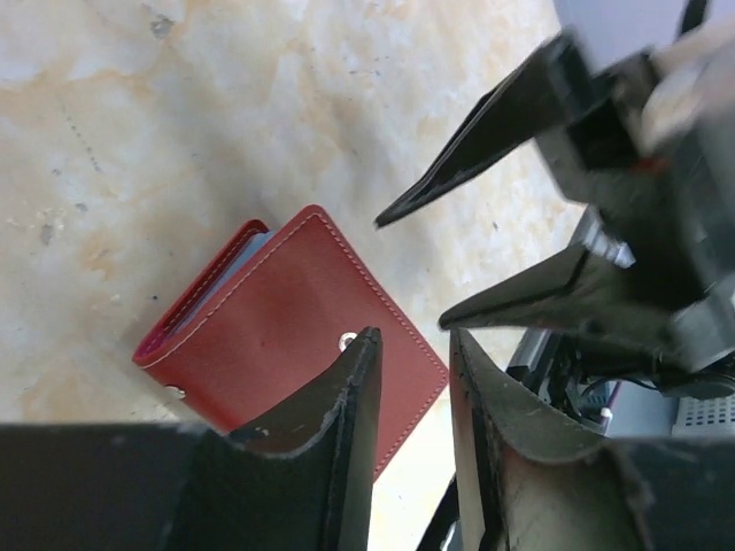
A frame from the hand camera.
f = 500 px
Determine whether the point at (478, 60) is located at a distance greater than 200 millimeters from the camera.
Yes.
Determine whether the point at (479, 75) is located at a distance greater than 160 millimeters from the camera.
Yes.
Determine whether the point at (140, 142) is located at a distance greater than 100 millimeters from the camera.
Yes.
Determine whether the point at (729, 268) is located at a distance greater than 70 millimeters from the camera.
Yes.
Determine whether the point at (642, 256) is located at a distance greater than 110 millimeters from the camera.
Yes.
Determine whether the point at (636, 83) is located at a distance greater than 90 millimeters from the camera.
Yes.
